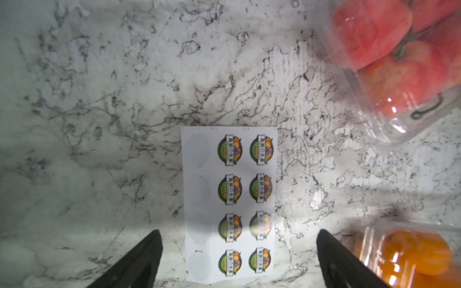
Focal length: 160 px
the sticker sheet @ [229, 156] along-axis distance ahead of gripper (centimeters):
4.5
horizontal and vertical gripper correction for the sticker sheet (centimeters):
0.5 left / 2.6 up
